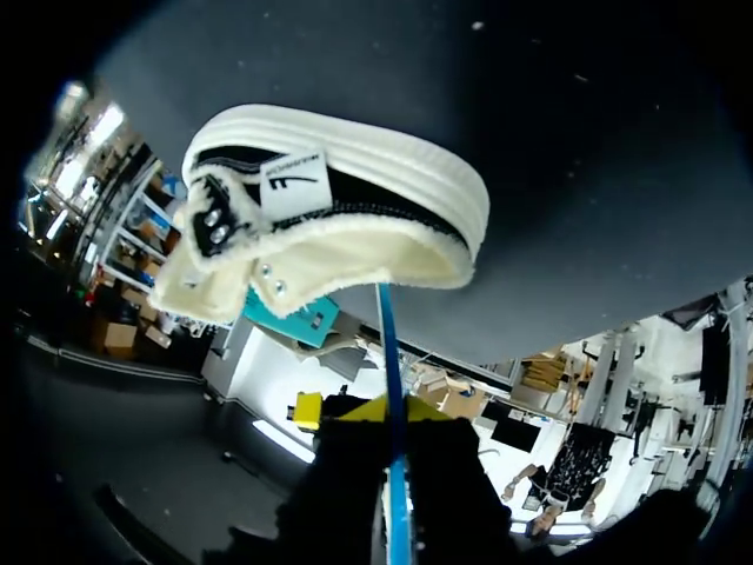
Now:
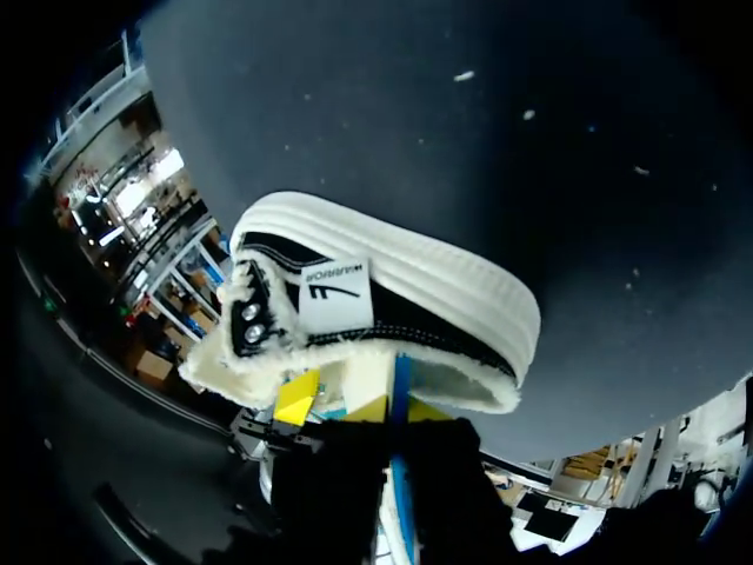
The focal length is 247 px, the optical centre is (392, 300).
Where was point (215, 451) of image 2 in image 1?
[193, 402]
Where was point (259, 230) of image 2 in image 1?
[213, 145]
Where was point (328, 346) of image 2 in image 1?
[293, 227]
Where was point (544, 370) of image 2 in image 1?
[495, 255]
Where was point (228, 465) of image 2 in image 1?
[209, 412]
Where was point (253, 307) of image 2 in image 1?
[215, 213]
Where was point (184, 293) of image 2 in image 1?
[134, 250]
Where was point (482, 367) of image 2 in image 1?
[436, 234]
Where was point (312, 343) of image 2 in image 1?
[277, 227]
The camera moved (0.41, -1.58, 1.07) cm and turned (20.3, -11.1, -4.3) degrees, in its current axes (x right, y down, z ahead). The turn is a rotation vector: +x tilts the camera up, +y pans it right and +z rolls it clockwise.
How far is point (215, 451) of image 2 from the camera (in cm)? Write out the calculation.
In image 1: (193, 402)
Lens distortion: too large to triangulate
Depth by eye ≈ 283.0 cm
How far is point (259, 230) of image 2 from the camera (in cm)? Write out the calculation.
In image 1: (213, 145)
Lens distortion: too large to triangulate
Depth by eye ≈ 15.2 cm
